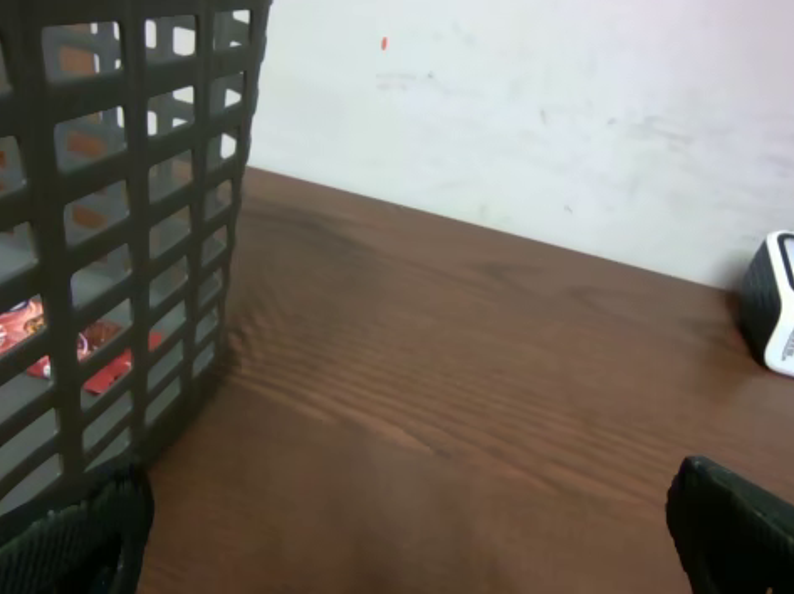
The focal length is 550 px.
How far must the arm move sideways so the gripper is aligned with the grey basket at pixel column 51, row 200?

left 9cm

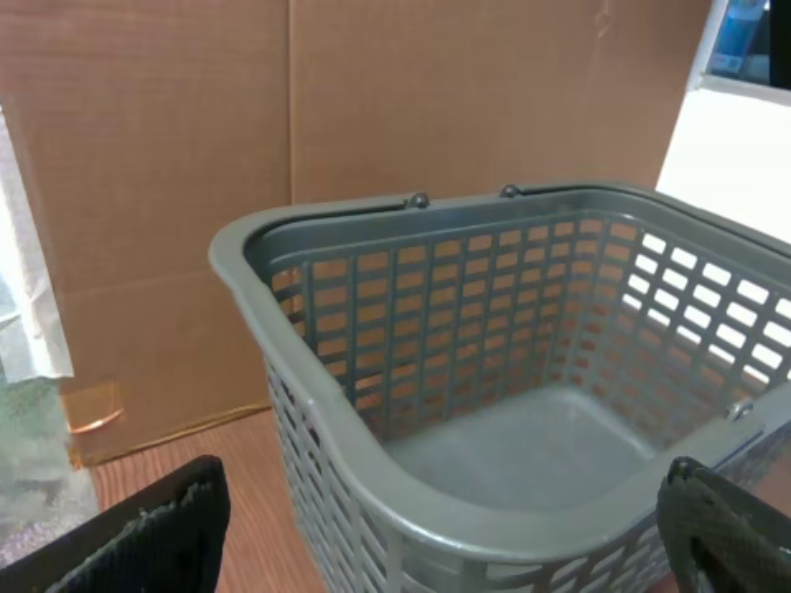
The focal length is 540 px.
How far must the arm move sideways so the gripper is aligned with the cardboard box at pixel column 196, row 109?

left 19cm

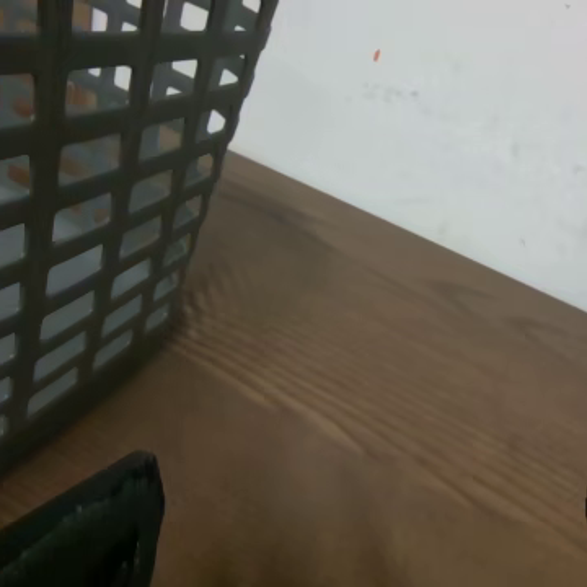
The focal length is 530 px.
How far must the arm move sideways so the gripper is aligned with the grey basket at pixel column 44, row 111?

left 9cm

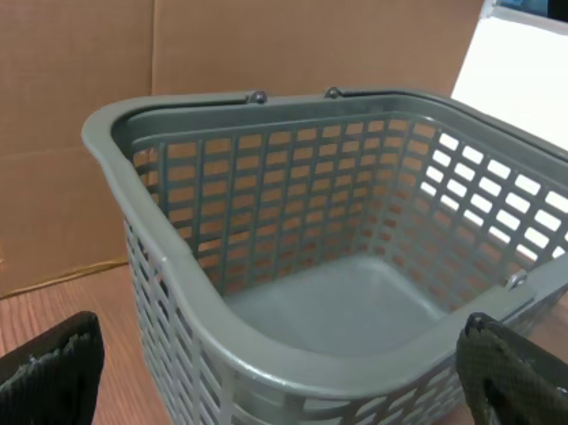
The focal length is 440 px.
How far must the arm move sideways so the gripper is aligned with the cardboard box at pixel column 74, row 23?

left 19cm

